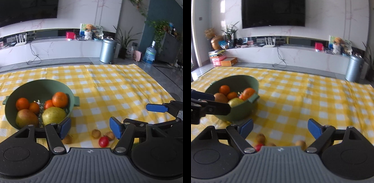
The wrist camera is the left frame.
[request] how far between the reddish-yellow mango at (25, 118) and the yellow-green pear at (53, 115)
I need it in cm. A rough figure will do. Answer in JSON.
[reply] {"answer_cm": 8}
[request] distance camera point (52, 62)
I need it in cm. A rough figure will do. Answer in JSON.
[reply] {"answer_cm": 150}
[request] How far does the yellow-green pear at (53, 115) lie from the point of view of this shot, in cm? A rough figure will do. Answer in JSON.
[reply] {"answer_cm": 24}
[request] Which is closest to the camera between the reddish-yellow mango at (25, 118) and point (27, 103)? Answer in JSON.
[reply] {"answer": "reddish-yellow mango at (25, 118)"}
